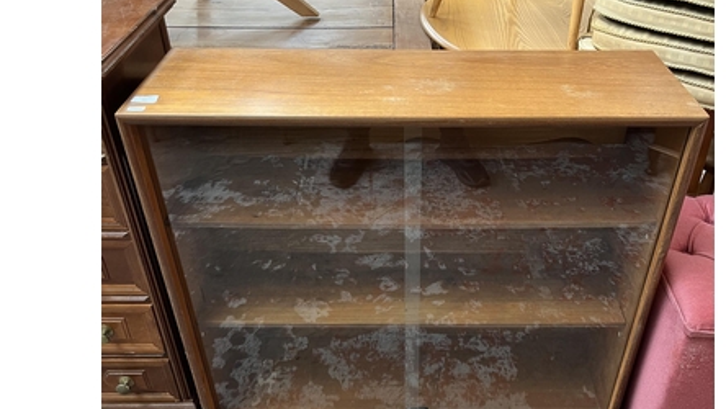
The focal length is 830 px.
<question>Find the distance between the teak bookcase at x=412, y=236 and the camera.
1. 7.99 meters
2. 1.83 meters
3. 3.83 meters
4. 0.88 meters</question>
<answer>2</answer>
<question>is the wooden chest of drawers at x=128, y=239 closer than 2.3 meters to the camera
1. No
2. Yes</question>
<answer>2</answer>
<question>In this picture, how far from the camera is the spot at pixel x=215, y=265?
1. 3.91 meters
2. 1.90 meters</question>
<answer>2</answer>
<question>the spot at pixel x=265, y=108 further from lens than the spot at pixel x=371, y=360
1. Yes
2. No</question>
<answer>2</answer>
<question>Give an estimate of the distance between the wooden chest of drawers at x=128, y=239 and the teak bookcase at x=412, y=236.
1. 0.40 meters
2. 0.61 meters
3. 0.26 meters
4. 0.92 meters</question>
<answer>2</answer>
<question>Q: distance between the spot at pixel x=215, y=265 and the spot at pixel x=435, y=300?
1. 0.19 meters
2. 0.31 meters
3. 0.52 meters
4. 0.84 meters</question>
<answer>3</answer>
